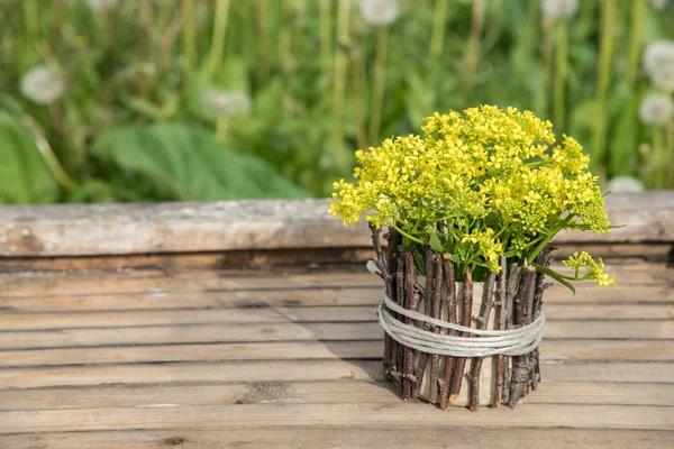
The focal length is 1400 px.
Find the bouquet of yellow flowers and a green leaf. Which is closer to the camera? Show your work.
Bouquet of yellow flowers: at (471, 238), depth ≈ 77.1 cm
Green leaf: at (192, 164), depth ≈ 134.1 cm
Depths: 77.1 < 134.1
Closer to the camera: bouquet of yellow flowers
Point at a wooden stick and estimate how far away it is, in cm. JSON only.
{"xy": [452, 320], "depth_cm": 80.0}
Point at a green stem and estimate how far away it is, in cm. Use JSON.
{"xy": [379, 83], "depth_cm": 153.0}
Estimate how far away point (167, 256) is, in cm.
105.4
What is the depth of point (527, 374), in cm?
82.6
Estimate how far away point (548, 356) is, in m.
0.895
